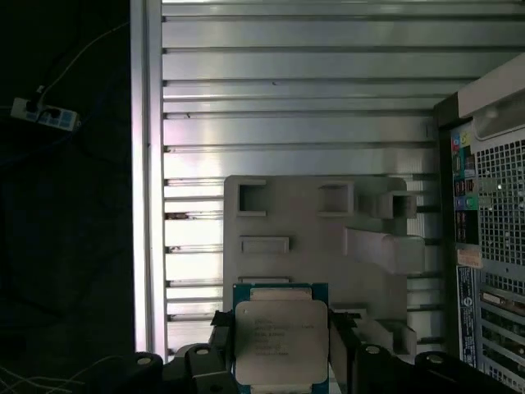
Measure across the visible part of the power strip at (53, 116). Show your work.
Physical span ≈ 24.1 cm
Endpoints: (12, 106), (79, 123)
Span in pixels = √((79 - 12)² + (123 - 106)²) = 69 px
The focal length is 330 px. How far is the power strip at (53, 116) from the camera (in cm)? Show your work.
Depth = focal length · physical span / span in pixels = 330 · 24.1 / 69 = 115.3 cm
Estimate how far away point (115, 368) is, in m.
0.095
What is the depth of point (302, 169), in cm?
38.7
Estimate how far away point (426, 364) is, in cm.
9.9
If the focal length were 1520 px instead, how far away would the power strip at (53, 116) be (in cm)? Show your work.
Depth = focal length · physical span / span in pixels = 1520 · 24.1 / 69 = 530.9 cm
